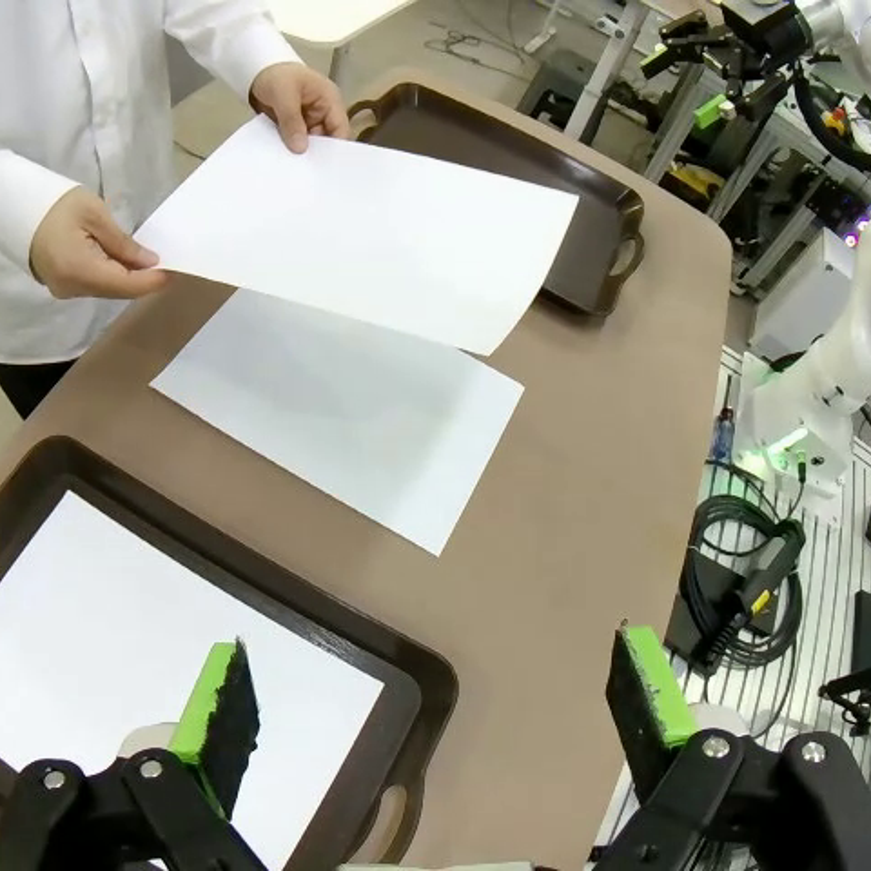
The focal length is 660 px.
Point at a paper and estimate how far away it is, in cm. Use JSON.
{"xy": [423, 245], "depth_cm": 44.6}
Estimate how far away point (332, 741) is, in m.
0.453
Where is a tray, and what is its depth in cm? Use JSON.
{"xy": [420, 118], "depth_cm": 84.3}
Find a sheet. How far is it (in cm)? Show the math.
Pixel: (387, 418)
Opposite edges: (210, 317), (481, 472)
Apparent size = sqrt((481 - 210)**2 + (472 - 317)**2) = 312 px
Real size ~ 29.7 cm
Distance from the camera = focal length * real size / apparent size = 660 * 29.7 / 312 = 62.8 cm
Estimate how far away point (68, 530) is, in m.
0.478
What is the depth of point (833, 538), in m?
0.846
